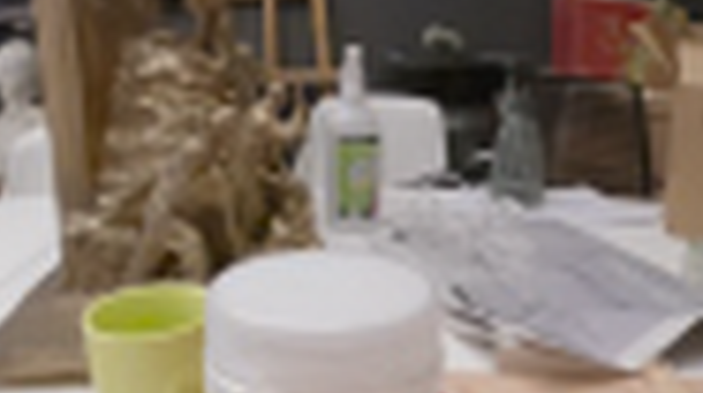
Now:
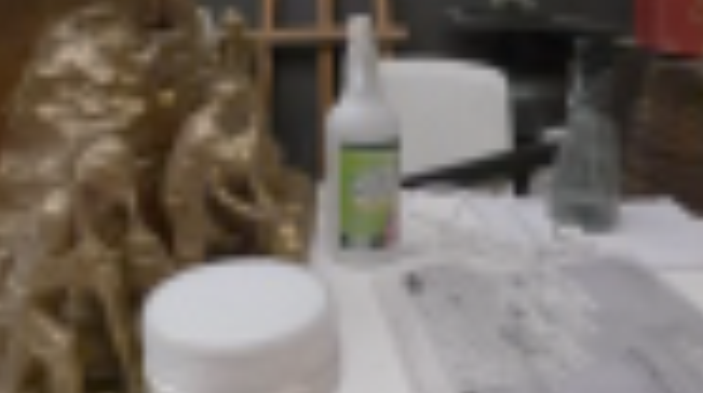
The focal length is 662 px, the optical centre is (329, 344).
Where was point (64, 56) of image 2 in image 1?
[155, 62]
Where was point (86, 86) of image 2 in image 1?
[174, 84]
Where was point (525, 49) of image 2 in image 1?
[455, 83]
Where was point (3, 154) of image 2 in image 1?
[109, 130]
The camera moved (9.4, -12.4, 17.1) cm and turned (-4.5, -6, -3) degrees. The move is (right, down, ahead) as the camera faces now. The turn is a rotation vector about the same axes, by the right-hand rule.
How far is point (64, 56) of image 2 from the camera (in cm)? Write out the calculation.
Same point in image 1: (155, 62)
Lens distortion: too large to triangulate
Depth by eye ≈ 40.5 cm
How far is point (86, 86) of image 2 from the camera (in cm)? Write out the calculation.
Same point in image 1: (174, 84)
Lens distortion: too large to triangulate
Depth by eye ≈ 40.9 cm
